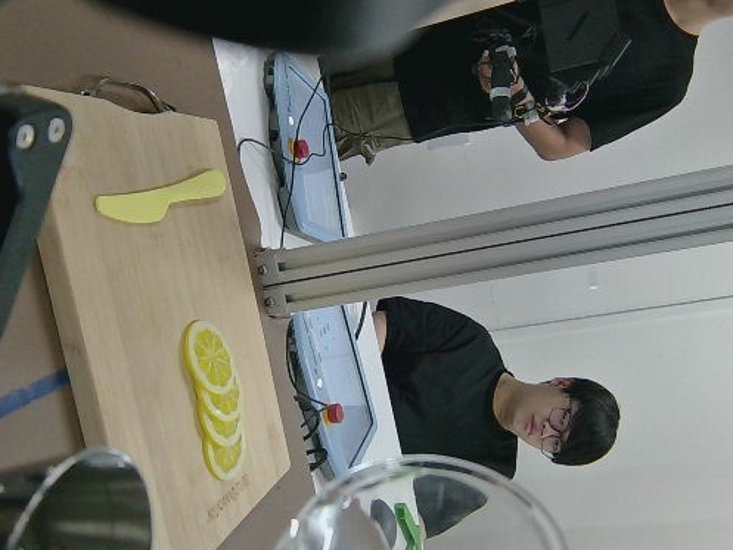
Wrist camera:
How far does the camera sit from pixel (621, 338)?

That's 247 centimetres.

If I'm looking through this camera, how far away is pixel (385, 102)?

Maybe 159 centimetres.

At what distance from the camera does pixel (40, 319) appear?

The depth is 39 centimetres.

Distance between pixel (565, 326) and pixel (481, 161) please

They're about 68 centimetres apart.

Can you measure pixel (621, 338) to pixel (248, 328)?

Looks like 214 centimetres.

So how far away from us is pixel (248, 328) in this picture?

Close to 60 centimetres.

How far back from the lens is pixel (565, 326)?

Pixel (565, 326) sits about 252 centimetres away.

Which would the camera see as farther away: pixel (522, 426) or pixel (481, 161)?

It would be pixel (481, 161).

